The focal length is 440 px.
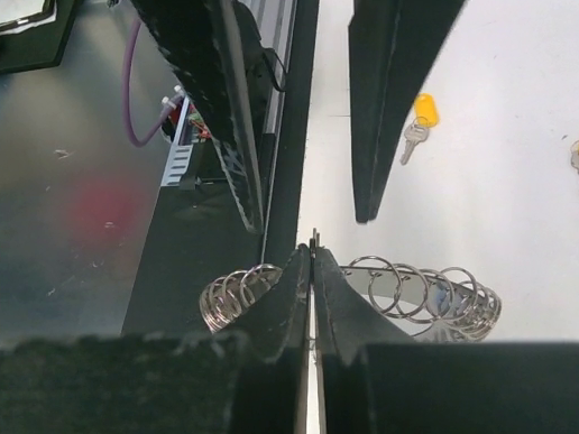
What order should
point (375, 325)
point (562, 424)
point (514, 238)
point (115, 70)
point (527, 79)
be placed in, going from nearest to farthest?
point (562, 424) < point (375, 325) < point (514, 238) < point (527, 79) < point (115, 70)

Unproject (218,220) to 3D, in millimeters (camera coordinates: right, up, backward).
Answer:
(-75, -4, -469)

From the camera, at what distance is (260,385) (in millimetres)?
43

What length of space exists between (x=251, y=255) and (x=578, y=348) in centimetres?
41.7

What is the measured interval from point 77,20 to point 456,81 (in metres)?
0.587

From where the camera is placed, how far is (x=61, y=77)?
2.115 ft

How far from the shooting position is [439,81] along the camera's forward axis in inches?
19.42

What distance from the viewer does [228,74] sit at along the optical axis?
10.3 cm

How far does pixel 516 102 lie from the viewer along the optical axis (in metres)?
0.456

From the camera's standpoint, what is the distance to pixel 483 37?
50.7cm

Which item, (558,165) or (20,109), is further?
(20,109)

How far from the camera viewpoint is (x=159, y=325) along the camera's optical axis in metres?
0.431

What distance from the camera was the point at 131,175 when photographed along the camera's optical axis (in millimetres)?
530

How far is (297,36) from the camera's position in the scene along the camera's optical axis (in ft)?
1.916

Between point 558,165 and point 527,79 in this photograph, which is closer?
point 558,165

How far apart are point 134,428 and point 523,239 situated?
16.70 inches

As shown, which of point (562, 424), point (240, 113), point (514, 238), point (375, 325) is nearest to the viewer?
point (562, 424)

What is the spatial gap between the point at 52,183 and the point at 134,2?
53.3cm

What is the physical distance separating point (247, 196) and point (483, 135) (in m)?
0.390

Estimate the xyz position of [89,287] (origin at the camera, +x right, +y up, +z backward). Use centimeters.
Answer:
(-20.9, -7.4, -47.2)

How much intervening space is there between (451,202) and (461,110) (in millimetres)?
116

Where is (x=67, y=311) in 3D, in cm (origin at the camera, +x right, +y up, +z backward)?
(-22.8, -9.7, -46.5)

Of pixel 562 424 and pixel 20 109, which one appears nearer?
pixel 562 424
